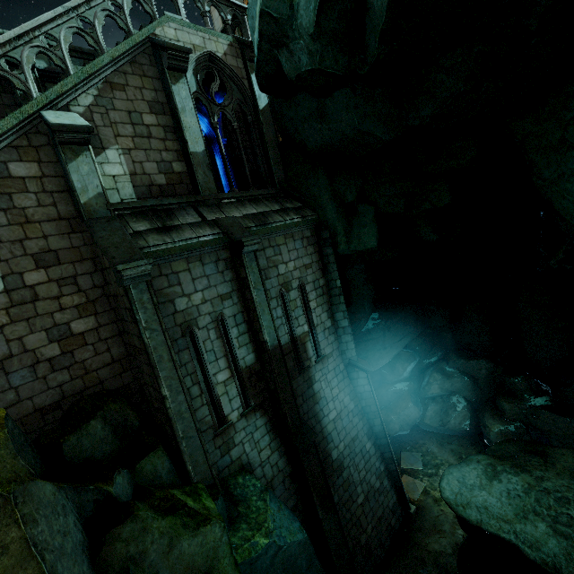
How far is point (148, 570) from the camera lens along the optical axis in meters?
4.25

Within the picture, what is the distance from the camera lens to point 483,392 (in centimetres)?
1661

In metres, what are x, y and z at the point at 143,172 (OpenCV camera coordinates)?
(-3.99, -3.17, 7.96)

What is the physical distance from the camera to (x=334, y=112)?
7.09 metres

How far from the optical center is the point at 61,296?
6637 millimetres

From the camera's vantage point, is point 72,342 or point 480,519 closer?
point 72,342

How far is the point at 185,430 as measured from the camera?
6859 millimetres

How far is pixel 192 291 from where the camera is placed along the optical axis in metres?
7.71

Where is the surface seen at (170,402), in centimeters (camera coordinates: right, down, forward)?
(-270, 268, 667)

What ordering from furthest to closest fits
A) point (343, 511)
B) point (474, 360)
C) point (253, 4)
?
1. point (474, 360)
2. point (343, 511)
3. point (253, 4)

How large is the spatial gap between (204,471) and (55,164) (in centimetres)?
815

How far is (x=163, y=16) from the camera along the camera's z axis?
27.3 feet

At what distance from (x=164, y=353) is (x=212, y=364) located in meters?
1.68

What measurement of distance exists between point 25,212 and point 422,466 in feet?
63.2

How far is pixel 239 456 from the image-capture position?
8.43 m

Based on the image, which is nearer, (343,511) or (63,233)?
(63,233)

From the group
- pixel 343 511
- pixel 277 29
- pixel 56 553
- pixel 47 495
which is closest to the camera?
pixel 56 553

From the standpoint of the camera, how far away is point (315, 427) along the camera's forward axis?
34.2 feet

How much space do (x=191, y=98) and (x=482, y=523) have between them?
14.4m

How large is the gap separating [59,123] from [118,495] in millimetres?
7294

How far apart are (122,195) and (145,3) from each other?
5672 millimetres

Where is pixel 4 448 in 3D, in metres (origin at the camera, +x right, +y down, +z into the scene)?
(-3.94, 2.26, 4.00)

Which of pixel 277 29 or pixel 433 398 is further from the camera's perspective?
pixel 433 398
